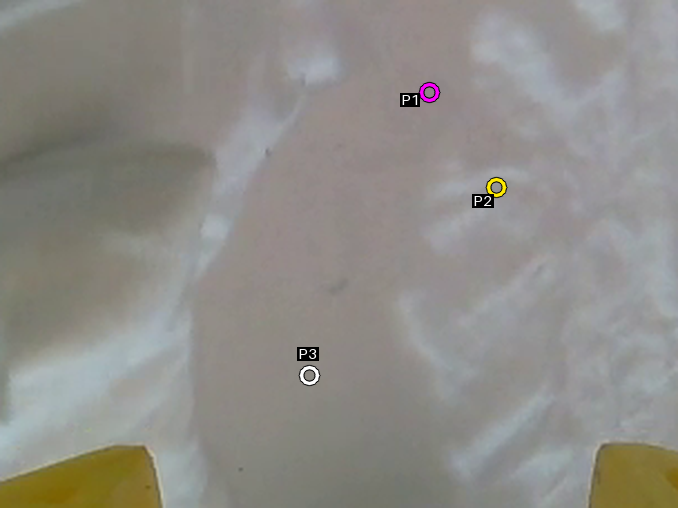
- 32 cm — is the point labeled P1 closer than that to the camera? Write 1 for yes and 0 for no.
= 1
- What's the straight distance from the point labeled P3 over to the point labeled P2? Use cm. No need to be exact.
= 8
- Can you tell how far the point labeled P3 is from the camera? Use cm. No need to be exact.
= 23
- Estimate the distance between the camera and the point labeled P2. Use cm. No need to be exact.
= 25
